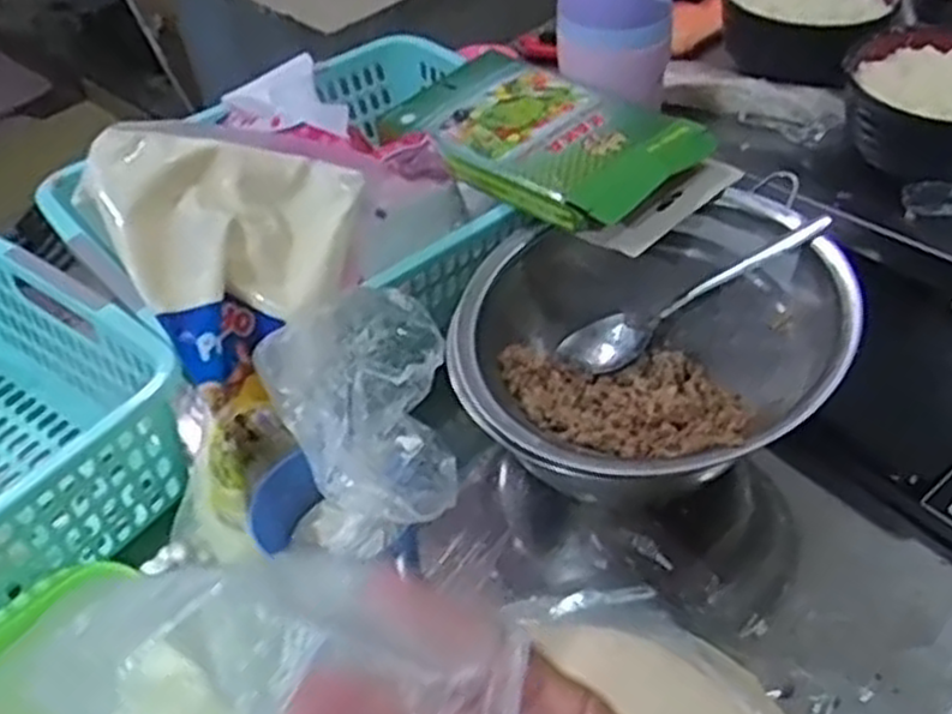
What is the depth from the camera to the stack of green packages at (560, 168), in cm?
58.3
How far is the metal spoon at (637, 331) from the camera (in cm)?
52.8
